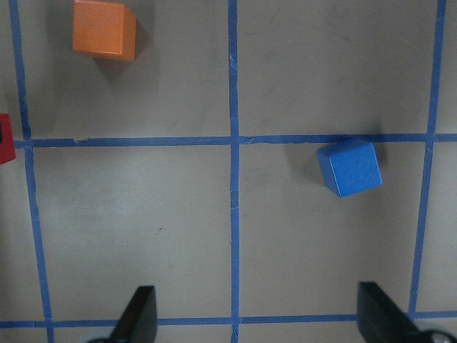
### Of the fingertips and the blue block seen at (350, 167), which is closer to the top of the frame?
the blue block seen at (350, 167)

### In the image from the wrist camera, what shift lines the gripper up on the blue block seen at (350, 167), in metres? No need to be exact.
right by 0.11 m, then up by 0.04 m

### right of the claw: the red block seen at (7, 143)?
no

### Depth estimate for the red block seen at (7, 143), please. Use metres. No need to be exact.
about 0.34 m

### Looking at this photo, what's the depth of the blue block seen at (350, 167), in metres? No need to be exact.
about 0.35 m

